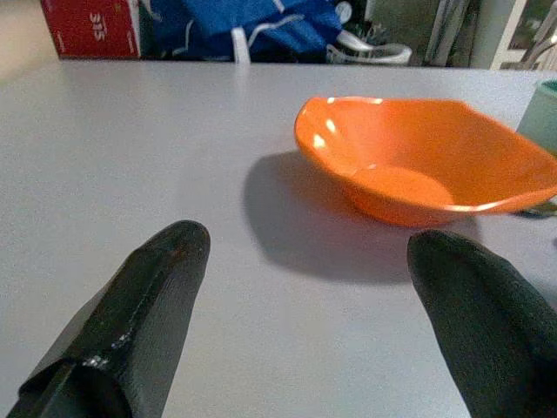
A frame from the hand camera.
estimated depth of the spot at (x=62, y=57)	667 mm
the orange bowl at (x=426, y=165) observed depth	324 mm
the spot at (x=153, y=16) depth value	678 mm
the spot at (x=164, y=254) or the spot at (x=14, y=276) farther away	the spot at (x=14, y=276)
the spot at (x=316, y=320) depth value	187 mm
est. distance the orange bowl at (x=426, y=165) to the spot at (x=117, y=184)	272 mm
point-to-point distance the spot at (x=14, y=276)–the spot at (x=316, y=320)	177 mm
